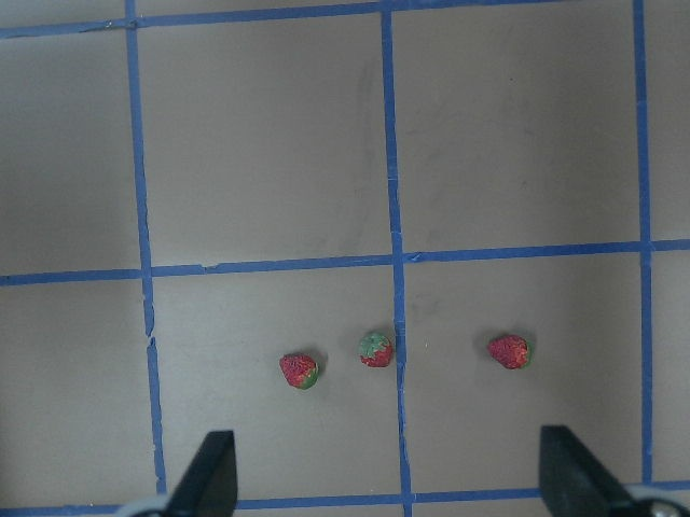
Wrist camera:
* **approach-axis distance from the gripper tips to the strawberry near column 374, row 345:** 30cm
